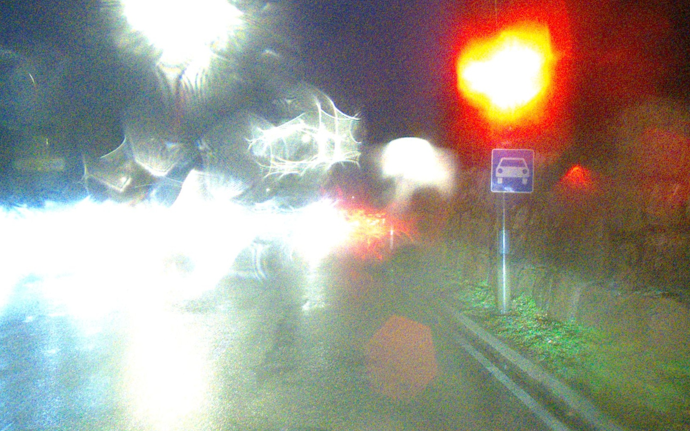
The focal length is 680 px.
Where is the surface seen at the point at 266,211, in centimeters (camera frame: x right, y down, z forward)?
(-823, -39, 7047)

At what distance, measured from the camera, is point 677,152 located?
20.3 ft

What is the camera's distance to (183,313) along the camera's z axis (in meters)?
10.6

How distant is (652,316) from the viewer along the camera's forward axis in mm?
6385

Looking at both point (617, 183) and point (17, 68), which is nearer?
point (617, 183)

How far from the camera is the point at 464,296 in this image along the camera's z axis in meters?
11.8

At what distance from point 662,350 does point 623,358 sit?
337mm

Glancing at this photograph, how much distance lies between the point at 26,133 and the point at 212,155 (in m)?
15.6

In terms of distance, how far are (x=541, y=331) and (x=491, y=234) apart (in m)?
2.02

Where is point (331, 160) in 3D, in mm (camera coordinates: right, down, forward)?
(-1359, -5481, 70609)

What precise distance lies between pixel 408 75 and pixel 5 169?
526 inches

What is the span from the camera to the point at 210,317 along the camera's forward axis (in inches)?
404

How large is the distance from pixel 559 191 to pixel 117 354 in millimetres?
6262

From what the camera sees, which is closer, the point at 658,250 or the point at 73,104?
the point at 658,250

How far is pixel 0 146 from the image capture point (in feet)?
60.0

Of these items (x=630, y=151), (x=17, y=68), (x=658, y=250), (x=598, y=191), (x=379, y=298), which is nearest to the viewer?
(x=658, y=250)

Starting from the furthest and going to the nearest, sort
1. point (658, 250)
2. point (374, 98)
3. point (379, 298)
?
point (374, 98) > point (379, 298) > point (658, 250)

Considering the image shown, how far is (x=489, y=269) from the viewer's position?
980 cm

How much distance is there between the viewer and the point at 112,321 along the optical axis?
972 cm

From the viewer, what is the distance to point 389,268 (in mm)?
20479

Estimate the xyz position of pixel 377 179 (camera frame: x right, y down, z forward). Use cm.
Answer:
(116, -124, 2449)

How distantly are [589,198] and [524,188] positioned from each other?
2.95 feet

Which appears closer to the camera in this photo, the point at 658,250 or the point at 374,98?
the point at 658,250
